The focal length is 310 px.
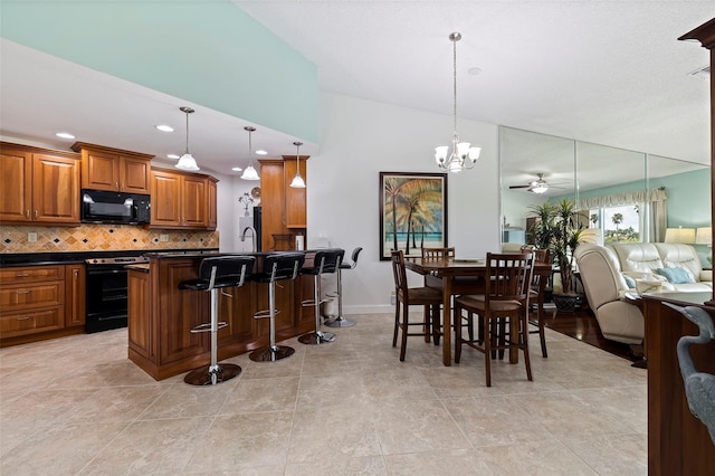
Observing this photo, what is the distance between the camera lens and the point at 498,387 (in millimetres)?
2299

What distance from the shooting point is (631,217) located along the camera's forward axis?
529cm

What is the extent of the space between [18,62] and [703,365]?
3919 mm

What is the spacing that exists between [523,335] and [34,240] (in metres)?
5.42

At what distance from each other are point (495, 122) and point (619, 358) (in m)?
3.49

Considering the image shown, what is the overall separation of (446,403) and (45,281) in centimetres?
431

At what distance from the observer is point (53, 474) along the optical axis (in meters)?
1.48

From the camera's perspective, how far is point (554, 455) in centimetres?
158

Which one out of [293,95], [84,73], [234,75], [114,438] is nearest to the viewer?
[114,438]

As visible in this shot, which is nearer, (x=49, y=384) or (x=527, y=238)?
(x=49, y=384)

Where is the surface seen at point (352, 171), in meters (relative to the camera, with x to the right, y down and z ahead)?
(-0.07, -0.99, 4.63)

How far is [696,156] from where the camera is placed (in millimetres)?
5094

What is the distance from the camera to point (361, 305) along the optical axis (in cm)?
464

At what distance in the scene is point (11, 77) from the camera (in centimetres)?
227

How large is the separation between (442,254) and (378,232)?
3.50 feet

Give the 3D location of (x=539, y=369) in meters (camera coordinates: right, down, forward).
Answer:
(1.52, 1.10, 2.60)

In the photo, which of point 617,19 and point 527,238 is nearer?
point 617,19

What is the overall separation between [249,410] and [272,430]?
11.6 inches

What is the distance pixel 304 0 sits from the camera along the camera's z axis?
2.71 metres

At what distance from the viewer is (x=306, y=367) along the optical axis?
2.69m

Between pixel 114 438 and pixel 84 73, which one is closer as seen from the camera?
pixel 114 438

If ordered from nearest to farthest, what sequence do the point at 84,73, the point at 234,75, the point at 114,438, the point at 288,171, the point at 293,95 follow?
the point at 114,438 < the point at 84,73 < the point at 234,75 < the point at 293,95 < the point at 288,171

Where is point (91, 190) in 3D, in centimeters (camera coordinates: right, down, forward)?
(-335, -60, 392)
